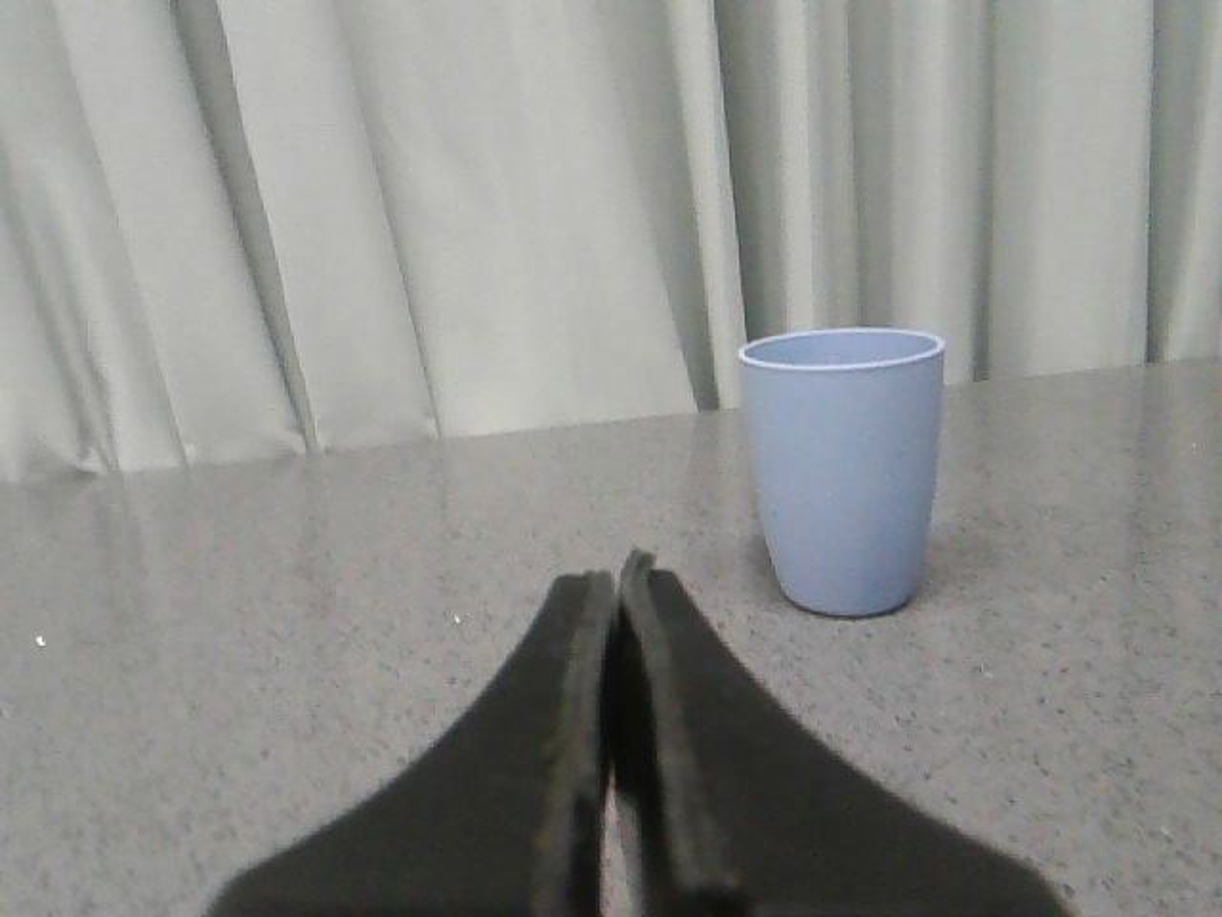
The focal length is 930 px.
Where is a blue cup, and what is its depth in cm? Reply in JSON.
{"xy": [842, 402], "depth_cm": 33.7}
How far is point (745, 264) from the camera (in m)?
0.719
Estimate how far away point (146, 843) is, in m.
0.275
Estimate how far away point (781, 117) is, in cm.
68.5
